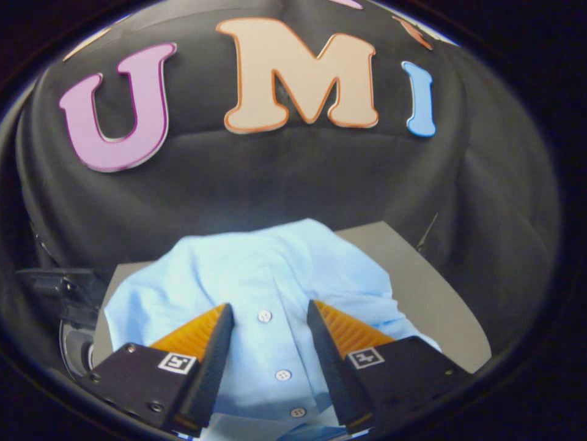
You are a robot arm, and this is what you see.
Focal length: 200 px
How far does the camera sit from the surface at (363, 351)? Give it in cm. Tell me briefly. Roughly 6.6 cm.
For the surface at (409, 195) and the surface at (329, 317), whose distance to the camera is larger? Tell me briefly. Farther: the surface at (409, 195)
Let me know the depth of the surface at (170, 140). Give it in cm. Tell me briefly. The depth is 28.9 cm.
